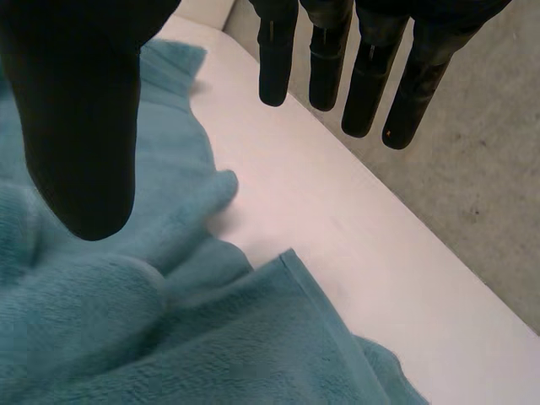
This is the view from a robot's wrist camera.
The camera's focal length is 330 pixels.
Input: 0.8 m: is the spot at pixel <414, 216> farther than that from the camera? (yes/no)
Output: no
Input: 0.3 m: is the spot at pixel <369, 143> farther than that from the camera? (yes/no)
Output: yes
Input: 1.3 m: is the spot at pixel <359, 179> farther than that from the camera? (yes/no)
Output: no
